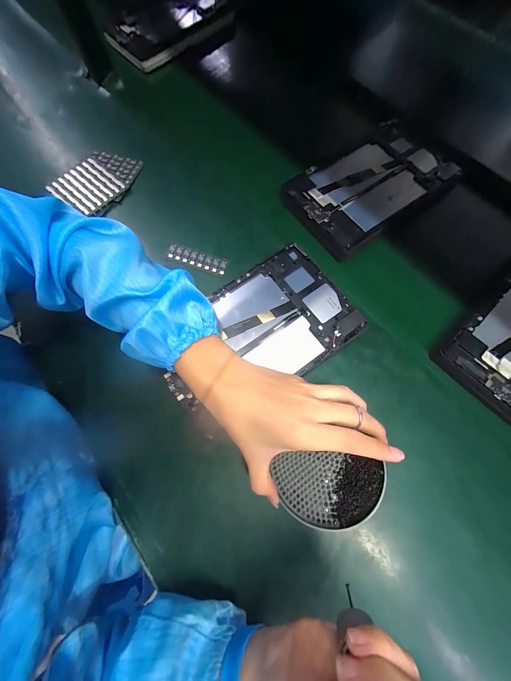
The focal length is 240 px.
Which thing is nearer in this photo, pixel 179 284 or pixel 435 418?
pixel 179 284

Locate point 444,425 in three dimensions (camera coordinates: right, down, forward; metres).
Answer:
(0.232, 0.104, 0.292)

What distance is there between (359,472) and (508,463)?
0.191m

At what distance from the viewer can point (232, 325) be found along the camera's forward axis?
0.300 m

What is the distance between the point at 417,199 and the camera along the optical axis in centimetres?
35.7

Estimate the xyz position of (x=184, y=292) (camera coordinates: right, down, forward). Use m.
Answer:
(-0.069, -0.046, 0.230)

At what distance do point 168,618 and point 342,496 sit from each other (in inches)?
7.32

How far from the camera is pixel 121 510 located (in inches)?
10.59

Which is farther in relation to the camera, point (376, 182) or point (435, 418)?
point (376, 182)

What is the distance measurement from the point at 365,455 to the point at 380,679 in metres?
0.114

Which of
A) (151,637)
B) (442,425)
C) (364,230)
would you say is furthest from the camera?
(364,230)

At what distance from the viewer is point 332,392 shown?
0.233 meters

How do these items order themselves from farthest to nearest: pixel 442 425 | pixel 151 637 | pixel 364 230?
pixel 364 230, pixel 442 425, pixel 151 637

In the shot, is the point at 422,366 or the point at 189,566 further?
the point at 422,366

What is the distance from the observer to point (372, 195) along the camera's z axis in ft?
1.178

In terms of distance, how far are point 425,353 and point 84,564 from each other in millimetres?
510

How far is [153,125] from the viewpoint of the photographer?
0.570 m

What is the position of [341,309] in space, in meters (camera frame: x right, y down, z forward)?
(0.109, -0.040, 0.303)

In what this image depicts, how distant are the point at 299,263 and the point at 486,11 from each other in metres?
0.814

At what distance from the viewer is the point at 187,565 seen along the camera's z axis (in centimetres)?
25.7

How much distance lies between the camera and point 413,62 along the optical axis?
71.2 cm

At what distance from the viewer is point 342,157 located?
38.2cm

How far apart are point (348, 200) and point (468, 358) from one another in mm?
269
